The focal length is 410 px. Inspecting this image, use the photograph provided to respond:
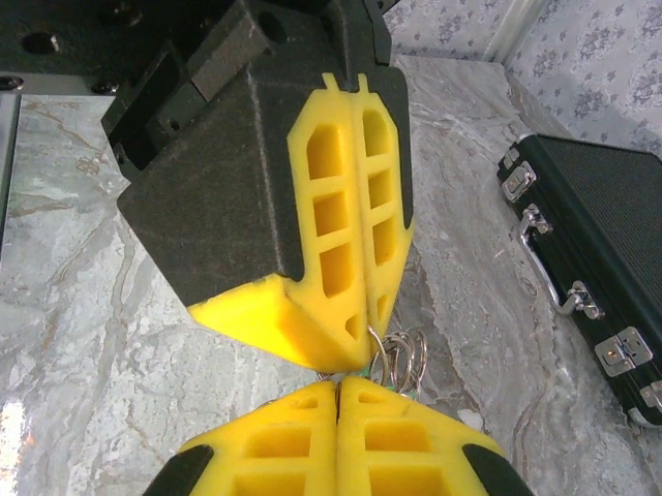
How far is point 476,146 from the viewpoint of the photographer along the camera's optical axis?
1.721ft

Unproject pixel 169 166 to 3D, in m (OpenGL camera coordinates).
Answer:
(-0.032, 0.016, -0.080)

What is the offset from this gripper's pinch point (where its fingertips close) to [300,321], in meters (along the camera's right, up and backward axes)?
(-0.007, 0.021, 0.016)

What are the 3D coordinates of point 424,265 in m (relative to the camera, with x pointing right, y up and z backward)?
(0.085, -0.015, -0.373)

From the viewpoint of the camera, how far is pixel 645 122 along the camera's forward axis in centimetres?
55.4

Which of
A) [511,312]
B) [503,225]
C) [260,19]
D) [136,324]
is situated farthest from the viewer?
[503,225]

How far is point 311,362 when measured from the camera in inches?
3.70

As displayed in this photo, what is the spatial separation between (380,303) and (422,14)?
0.693 metres

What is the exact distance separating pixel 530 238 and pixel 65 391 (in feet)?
1.365

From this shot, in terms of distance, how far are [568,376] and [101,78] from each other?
379 millimetres

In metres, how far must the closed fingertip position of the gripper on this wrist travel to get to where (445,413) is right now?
0.227

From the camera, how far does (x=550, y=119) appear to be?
2.076 ft

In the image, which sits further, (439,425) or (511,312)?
(511,312)

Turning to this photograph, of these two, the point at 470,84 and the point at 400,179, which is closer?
the point at 400,179

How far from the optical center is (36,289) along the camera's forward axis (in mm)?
270

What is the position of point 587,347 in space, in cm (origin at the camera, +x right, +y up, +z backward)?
(22.9, -8.9, -36.0)

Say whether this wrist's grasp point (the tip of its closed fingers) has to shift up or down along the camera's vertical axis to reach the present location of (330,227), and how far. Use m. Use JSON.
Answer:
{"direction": "up", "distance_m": 0.040}

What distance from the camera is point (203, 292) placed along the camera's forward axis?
86 mm

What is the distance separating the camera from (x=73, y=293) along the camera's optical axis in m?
0.274

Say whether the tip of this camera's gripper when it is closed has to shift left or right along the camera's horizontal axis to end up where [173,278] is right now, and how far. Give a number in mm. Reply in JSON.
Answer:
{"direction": "left", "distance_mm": 37}

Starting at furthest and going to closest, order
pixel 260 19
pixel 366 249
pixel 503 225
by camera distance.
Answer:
1. pixel 503 225
2. pixel 366 249
3. pixel 260 19

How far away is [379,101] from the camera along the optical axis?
90 mm

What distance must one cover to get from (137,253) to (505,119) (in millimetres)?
533

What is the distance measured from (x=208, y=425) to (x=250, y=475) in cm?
21.1

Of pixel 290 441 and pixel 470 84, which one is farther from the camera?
pixel 470 84

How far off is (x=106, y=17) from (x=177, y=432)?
0.236 metres

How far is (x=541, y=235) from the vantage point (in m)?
0.402
